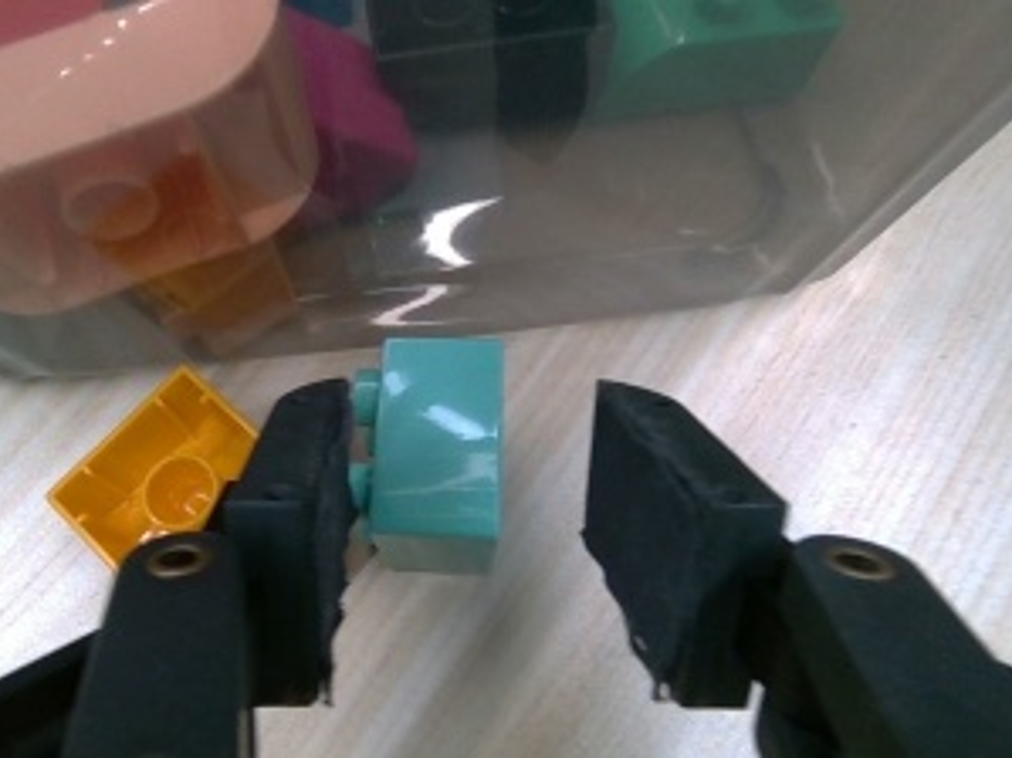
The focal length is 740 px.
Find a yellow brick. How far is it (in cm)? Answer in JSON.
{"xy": [154, 468], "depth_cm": 13.0}
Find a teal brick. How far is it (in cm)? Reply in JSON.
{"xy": [431, 458], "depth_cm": 10.9}
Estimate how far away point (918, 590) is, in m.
0.065
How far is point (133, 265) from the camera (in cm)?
11.0
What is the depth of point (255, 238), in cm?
10.7
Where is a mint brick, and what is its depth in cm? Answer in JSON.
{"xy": [712, 45], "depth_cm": 7.8}
